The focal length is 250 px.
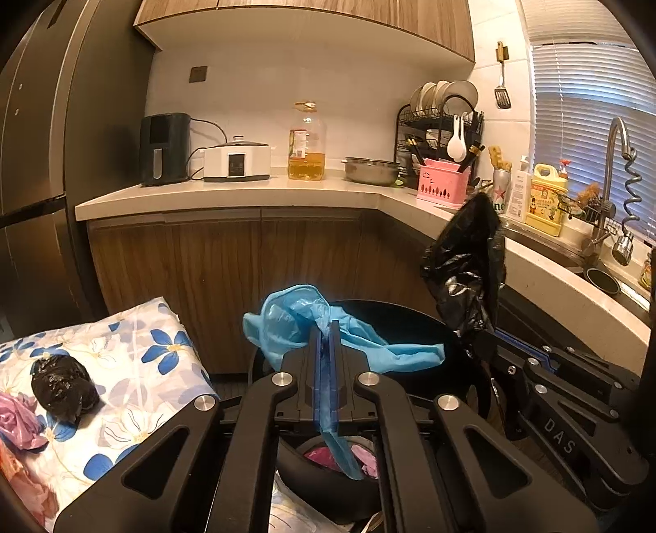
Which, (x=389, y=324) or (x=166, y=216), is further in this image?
(x=166, y=216)

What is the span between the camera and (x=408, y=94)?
109.8 centimetres

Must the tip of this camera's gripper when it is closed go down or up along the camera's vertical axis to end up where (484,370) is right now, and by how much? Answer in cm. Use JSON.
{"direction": "down", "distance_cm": 6.4}

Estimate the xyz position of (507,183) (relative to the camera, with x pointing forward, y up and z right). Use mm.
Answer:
(733, 316, 678)

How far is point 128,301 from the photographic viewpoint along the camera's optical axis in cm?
66.4

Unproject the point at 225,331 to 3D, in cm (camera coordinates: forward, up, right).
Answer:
(79.9, -21.6, -34.3)

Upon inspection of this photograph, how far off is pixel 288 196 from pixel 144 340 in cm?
50.1

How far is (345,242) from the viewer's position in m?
0.771

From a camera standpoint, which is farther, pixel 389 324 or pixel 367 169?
pixel 367 169

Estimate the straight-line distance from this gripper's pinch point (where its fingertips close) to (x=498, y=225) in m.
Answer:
0.129

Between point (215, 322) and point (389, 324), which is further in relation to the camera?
point (215, 322)

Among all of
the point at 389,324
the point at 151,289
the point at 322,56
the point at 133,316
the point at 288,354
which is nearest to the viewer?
the point at 288,354

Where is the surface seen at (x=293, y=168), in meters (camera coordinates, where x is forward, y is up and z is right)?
(0.966, 0.403, -0.134)

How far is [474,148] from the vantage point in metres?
0.554

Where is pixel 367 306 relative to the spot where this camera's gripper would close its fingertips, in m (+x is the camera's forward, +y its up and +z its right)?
(0.176, -0.013, 0.050)

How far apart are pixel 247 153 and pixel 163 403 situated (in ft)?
2.688

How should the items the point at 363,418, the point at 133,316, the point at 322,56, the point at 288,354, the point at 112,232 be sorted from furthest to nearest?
the point at 322,56 → the point at 112,232 → the point at 133,316 → the point at 288,354 → the point at 363,418

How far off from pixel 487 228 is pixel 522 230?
742 millimetres

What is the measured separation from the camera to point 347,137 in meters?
1.145

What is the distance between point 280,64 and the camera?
2.993 ft

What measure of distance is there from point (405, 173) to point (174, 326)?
3.861ft

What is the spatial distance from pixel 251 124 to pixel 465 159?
0.923 m

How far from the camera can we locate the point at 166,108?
0.857m

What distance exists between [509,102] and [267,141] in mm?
1098

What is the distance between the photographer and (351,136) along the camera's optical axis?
1.146 m

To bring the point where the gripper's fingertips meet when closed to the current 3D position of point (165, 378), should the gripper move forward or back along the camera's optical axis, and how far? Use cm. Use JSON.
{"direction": "forward", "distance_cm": 11.8}

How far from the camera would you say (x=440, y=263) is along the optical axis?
0.503 ft
